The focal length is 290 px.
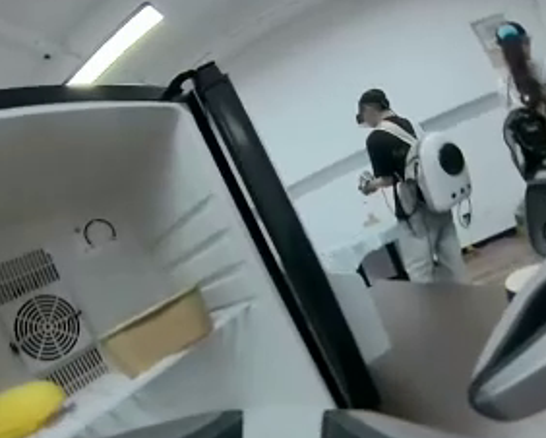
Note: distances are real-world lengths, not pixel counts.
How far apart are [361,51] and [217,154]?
3217mm

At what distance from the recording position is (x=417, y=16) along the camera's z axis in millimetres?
2649

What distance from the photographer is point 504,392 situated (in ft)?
0.334

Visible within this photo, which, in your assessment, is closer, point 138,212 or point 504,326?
point 504,326

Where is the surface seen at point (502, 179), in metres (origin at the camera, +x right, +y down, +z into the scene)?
(2.343, -0.484, 2.582)

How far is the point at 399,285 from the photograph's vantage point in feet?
2.577

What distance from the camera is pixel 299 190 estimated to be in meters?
3.272

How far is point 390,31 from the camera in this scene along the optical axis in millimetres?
2760

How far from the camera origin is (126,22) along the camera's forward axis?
1868mm

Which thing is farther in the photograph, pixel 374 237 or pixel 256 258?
pixel 374 237

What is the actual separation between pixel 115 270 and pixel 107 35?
7.695 feet

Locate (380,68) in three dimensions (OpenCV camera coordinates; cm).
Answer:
(109.3, -158.3, 284.7)

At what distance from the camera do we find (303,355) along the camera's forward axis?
312mm

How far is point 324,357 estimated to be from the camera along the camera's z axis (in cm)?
31.4

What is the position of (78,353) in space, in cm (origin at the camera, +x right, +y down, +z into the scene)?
(-25.8, 16.8, 31.5)

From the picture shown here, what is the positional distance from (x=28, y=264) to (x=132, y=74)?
3.249 meters

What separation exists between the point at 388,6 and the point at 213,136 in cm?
347.9

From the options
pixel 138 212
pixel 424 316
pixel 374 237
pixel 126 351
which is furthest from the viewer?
pixel 374 237

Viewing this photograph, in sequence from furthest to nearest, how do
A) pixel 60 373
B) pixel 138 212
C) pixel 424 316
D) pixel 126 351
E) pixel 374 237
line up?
1. pixel 374 237
2. pixel 424 316
3. pixel 138 212
4. pixel 60 373
5. pixel 126 351

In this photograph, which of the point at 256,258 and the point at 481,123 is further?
the point at 481,123

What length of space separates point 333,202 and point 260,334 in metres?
2.931

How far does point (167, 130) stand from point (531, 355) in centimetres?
38.1

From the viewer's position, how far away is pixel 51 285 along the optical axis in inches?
12.98
